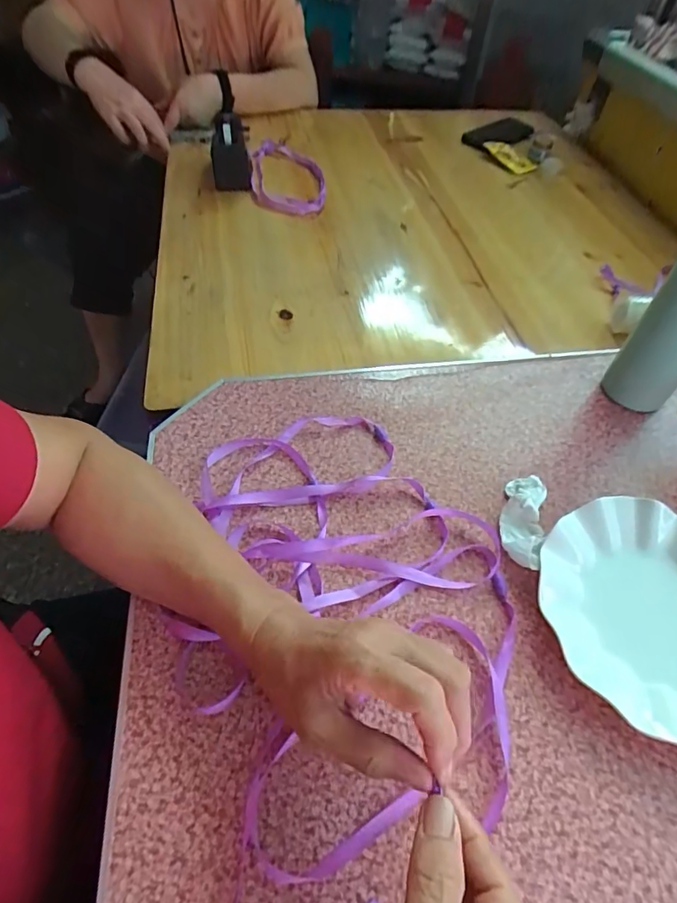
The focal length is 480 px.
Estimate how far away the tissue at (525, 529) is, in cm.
41.9
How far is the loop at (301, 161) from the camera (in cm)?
91.1
